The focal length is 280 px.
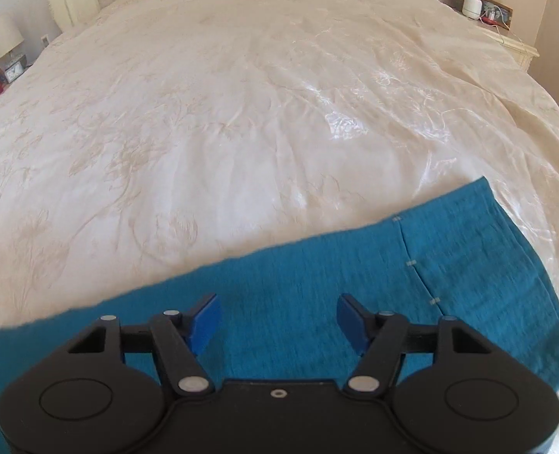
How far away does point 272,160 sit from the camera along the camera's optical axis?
11.66 inches

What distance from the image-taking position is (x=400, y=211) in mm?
248

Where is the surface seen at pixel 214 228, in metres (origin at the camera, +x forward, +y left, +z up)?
(0.251, 0.057, -0.001)

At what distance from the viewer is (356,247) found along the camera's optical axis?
0.23 metres

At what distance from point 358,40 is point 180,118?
40.6cm

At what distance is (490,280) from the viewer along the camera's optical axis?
0.20 m

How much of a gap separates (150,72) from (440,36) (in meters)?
0.68

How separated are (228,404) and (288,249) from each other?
0.19 m

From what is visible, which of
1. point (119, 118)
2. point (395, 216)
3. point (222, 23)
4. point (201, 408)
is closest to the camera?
point (201, 408)

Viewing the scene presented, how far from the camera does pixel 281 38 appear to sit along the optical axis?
508mm

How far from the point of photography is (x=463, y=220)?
0.24 m

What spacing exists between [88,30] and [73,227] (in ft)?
3.28

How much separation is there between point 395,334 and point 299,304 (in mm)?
133

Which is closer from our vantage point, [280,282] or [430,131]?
[280,282]

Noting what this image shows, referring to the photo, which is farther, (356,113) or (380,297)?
(356,113)

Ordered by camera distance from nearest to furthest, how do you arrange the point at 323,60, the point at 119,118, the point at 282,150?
the point at 282,150, the point at 119,118, the point at 323,60

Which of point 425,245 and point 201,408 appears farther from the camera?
point 425,245

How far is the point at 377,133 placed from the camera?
0.31 m

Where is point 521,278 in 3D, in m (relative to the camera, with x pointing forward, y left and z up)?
(0.196, -0.224, -0.047)

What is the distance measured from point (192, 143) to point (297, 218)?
163 millimetres

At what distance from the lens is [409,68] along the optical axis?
0.42m

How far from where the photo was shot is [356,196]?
0.865 feet

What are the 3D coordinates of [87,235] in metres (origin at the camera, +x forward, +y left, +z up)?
(0.253, 0.199, -0.008)
